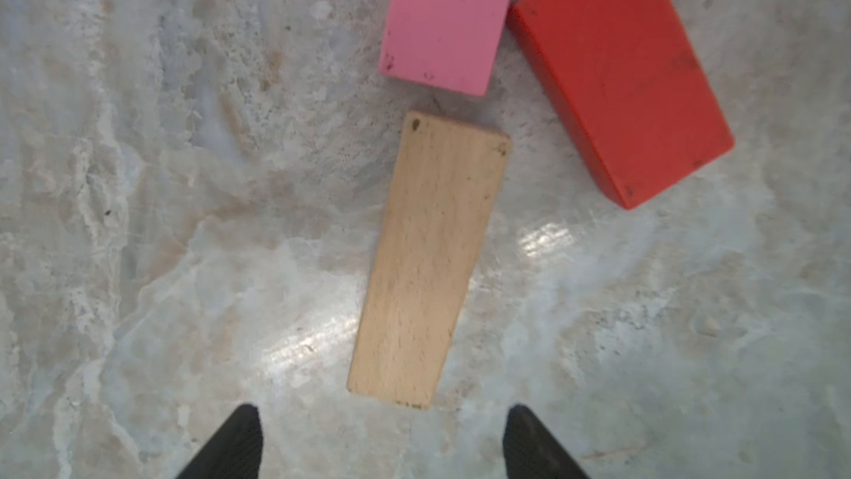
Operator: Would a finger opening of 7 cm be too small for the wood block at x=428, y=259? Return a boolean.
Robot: false
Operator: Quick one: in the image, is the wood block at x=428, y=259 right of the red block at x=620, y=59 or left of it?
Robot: left
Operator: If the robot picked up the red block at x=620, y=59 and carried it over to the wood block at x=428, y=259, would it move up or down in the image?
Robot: down
